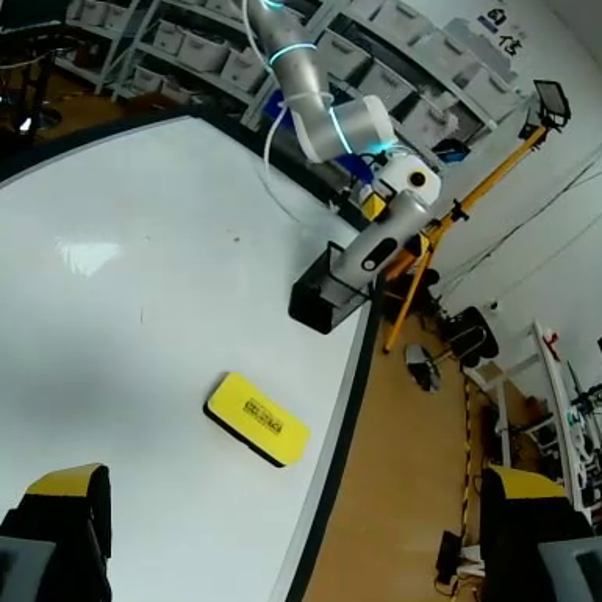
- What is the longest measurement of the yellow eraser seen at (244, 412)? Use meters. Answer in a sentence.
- The length of the yellow eraser seen at (244, 412) is about 0.113 m.
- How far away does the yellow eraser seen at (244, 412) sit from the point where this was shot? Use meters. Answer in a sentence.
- In this image, the depth of the yellow eraser seen at (244, 412) is roughly 0.325 m.
